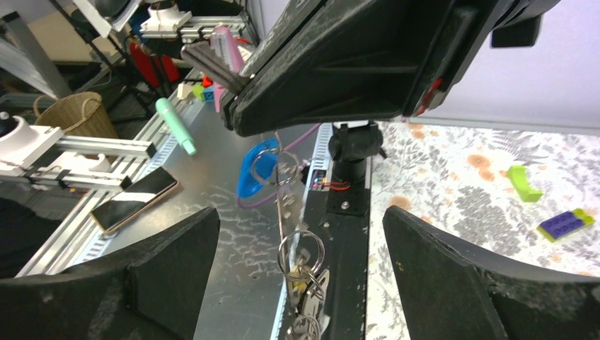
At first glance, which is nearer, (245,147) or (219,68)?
(219,68)

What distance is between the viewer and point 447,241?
0.312ft

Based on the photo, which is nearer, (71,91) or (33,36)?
(33,36)

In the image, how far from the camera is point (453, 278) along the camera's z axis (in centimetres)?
8.0

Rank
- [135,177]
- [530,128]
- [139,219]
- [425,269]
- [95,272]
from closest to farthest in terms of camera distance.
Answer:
1. [95,272]
2. [425,269]
3. [139,219]
4. [135,177]
5. [530,128]

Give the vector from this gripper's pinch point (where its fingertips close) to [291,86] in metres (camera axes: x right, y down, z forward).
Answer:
(-0.004, -0.050, -0.037)

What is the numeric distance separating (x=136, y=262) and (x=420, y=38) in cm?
12.6

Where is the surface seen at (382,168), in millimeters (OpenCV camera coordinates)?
(169, -11, 653)

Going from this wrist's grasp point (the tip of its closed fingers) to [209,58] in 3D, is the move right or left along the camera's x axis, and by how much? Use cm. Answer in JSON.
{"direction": "left", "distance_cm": 3.2}

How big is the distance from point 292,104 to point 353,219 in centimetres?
46.9

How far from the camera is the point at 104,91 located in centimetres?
238.7

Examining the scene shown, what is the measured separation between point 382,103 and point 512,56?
749 mm

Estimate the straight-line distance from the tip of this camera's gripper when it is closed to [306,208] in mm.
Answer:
443

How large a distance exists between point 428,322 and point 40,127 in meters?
0.96

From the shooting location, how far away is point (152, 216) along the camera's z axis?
59.6cm

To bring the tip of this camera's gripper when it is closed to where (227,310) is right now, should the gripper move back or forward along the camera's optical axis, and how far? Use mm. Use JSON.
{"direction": "forward", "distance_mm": 316}

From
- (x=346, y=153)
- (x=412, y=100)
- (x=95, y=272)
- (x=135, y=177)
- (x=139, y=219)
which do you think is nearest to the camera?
(x=95, y=272)

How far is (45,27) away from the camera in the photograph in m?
2.37

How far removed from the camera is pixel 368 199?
598 mm

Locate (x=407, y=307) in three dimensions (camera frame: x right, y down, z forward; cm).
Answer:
(4.0, 5.1, 11.6)

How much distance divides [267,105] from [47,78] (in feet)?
7.92

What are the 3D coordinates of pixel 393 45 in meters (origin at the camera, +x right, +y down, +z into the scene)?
(0.039, -0.054, 0.130)

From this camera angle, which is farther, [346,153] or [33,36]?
[33,36]

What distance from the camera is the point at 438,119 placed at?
793mm

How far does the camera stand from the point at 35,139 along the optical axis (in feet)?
2.34

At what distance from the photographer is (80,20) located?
179.1 centimetres

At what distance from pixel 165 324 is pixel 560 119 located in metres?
1.01
